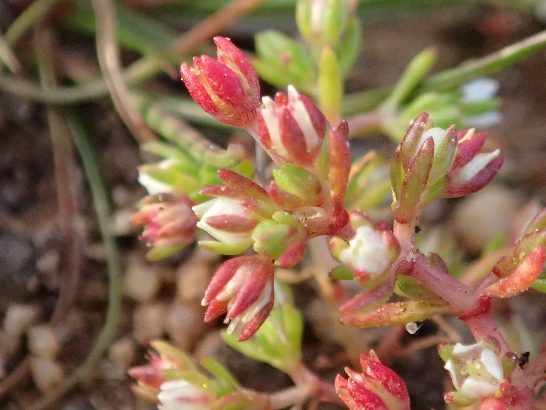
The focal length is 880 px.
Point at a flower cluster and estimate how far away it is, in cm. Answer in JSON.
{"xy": [283, 197], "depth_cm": 4.1}
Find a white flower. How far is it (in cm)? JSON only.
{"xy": [297, 116], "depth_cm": 4.1}
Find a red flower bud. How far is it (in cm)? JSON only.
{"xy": [224, 84], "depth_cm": 4.3}
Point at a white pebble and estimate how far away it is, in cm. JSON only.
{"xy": [46, 373], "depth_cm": 5.7}
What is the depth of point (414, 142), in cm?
4.2
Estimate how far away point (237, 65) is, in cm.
4.3
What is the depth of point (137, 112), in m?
0.06
